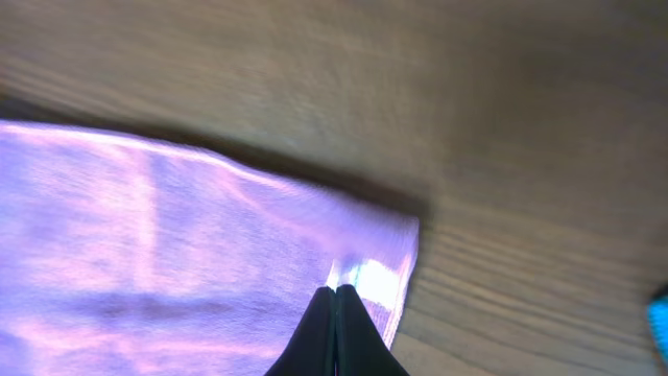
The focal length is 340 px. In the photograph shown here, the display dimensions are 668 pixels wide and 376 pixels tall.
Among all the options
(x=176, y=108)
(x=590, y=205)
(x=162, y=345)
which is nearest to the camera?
(x=590, y=205)

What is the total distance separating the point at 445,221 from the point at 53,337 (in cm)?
24.9

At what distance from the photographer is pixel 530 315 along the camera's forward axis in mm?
168

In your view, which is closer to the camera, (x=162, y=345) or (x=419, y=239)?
(x=419, y=239)

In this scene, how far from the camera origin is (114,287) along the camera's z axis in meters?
0.201

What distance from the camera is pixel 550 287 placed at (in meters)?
0.165

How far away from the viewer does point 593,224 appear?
158mm

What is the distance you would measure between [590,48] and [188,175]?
0.663 ft

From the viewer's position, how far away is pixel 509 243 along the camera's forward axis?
165mm

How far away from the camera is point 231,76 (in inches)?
6.78

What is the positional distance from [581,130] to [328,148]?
0.117 metres

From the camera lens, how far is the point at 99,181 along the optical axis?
19.2 centimetres

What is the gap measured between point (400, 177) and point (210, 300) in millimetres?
127

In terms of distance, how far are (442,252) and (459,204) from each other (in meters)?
0.026

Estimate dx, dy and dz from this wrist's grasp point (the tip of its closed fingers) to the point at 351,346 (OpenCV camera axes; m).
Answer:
(0.004, -0.006, -0.033)

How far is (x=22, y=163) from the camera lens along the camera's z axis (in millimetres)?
197

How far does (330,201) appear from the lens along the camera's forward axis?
0.174 metres

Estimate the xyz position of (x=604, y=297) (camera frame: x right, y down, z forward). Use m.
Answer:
(0.132, 0.053, 0.162)

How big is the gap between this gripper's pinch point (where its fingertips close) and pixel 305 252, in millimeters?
86

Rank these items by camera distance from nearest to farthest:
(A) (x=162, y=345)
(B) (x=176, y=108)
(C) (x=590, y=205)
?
(C) (x=590, y=205), (B) (x=176, y=108), (A) (x=162, y=345)

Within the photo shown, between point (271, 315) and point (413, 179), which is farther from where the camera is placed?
point (271, 315)

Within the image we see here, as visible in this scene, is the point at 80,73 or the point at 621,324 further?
the point at 80,73

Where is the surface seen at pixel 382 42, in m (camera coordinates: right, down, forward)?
(0.024, -0.068, 0.159)

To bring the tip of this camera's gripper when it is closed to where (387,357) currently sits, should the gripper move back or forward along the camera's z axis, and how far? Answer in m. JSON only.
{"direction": "back", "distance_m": 0.037}

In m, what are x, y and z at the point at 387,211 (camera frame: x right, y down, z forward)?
(0.029, 0.013, 0.171)

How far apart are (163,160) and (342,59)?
110mm

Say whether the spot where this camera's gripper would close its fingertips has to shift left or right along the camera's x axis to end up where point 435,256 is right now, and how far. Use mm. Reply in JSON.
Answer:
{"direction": "right", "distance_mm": 53}
